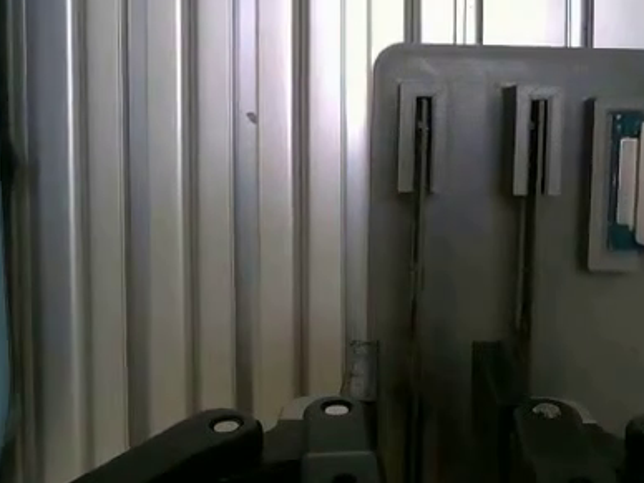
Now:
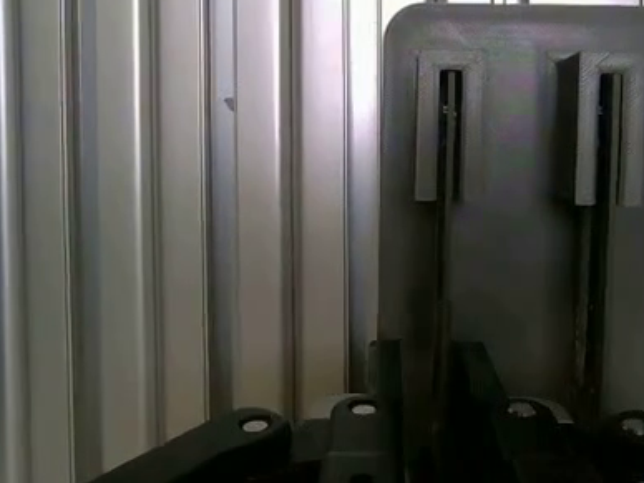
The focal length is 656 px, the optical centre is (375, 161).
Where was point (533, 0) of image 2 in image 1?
[485, 40]
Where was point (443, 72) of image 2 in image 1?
[419, 98]
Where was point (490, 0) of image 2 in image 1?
[453, 39]
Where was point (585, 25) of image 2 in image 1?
[523, 61]
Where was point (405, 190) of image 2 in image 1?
[390, 184]
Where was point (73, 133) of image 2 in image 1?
[128, 140]
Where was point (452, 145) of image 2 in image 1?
[424, 150]
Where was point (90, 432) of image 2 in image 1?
[140, 375]
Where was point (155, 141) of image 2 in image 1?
[193, 146]
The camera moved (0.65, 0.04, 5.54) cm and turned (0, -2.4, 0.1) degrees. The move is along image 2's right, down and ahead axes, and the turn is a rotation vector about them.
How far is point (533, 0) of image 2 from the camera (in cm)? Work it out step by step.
In image 1: (485, 40)
Lens distortion: small
Corrected for the turn = (485, 40) rotated by (0, 2.4, -0.1) degrees = (513, 39)
Shift in y = 39 − 0 = 39 px
Pixels from centre = 39 − 161 = -122 px
Depth = (focal length × move down − pixels from centre × move ahead) ÷ shift = (656 × 0.04 − (-122) × 5.54) ÷ 39 = (26.24 − (-675.88)) ÷ 39 = 702.12 ÷ 39 = 18.0 cm
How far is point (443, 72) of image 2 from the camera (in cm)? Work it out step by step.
In image 1: (419, 98)
Lens distortion: small
Corrected for the turn = (419, 98) rotated by (0, 2.4, -0.1) degrees = (447, 98)
Shift in y = 98 − 72 = 26 px
Pixels from centre = 98 − 161 = -63 px
Depth = (focal length × move down − pixels from centre × move ahead) ÷ shift = (656 × 0.04 − (-63) × 5.54) ÷ 26 = (26.24 − (-349.02)) ÷ 26 = 375.26 ÷ 26 = 14.4 cm
